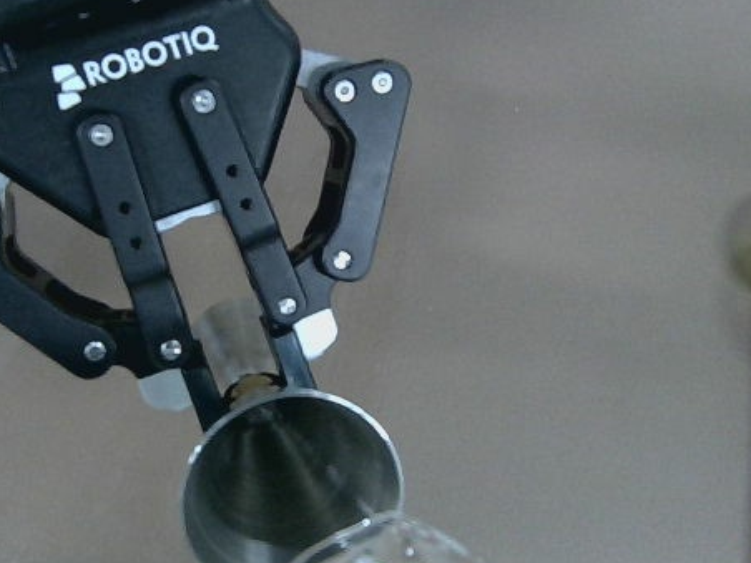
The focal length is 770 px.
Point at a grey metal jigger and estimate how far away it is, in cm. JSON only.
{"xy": [296, 464], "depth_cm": 17.5}
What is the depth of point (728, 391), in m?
0.38
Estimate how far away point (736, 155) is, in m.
0.41
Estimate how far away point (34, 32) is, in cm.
16.0
